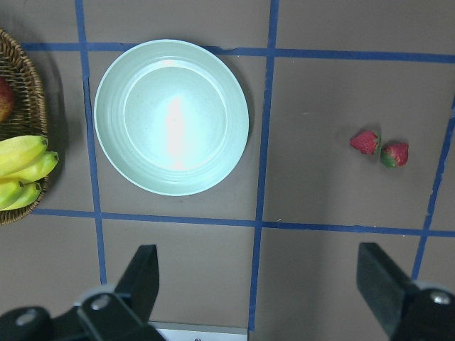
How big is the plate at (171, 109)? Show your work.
Real size ≈ 19.6 cm
Opposite edges: (171, 40), (171, 195)
Size in the image = 195 - 40 = 155 px
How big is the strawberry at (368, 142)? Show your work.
Real size ≈ 3.6 cm
Opposite edges: (350, 142), (380, 142)
Size in the image = 380 - 350 = 30 px
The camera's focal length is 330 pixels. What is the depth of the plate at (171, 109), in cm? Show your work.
Distance = focal length × real size / size in the image = 330 × 19.6 / 155 = 41.7 cm
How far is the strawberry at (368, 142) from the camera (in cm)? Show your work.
Distance = focal length × real size / size in the image = 330 × 3.6 / 30 = 39.6 cm
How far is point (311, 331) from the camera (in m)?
0.539
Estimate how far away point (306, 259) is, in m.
0.498
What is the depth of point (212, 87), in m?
0.420
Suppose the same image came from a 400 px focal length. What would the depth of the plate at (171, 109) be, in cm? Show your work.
Distance = focal length × real size / size in the image = 400 × 19.6 / 155 = 50.6 cm
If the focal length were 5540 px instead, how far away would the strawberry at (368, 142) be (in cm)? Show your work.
Distance = focal length × real size / size in the image = 5540 × 3.6 / 30 = 664.8 cm
